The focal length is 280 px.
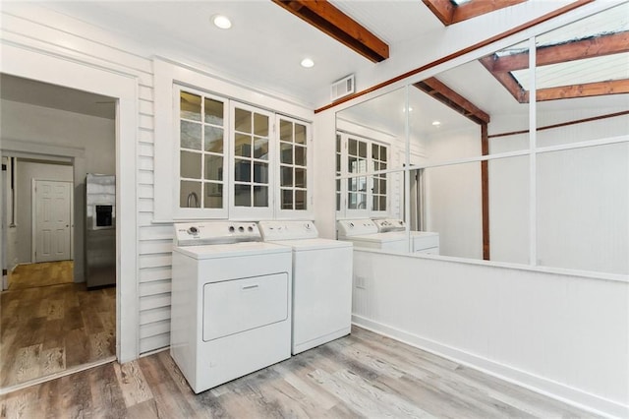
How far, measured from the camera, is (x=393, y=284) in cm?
271

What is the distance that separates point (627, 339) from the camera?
5.15 ft

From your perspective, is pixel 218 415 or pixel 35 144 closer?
pixel 218 415

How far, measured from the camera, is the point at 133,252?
7.46ft

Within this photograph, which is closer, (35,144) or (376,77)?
(376,77)

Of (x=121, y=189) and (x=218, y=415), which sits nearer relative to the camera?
(x=218, y=415)

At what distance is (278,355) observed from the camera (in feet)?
7.23

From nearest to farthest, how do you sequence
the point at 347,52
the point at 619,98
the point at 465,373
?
the point at 619,98 → the point at 465,373 → the point at 347,52

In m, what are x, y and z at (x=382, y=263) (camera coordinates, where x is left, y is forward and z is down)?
(-0.69, 2.80, 0.54)

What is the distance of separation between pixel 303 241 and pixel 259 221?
0.53 meters

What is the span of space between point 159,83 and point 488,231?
116 inches

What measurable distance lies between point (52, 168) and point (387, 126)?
799 centimetres

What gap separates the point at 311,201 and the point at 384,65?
67.3 inches

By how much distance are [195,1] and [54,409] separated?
2831 mm

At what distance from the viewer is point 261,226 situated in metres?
2.88

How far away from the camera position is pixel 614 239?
163 cm

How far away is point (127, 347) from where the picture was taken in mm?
2242

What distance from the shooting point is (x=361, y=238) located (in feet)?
10.0

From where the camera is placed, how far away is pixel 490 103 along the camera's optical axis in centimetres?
215

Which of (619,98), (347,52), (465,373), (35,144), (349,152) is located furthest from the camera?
(35,144)

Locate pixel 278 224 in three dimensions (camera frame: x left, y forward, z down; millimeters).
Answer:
(385, 2992, 163)

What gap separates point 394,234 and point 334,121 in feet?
5.00

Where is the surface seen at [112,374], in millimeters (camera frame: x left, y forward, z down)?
(1494, 2062, 1218)
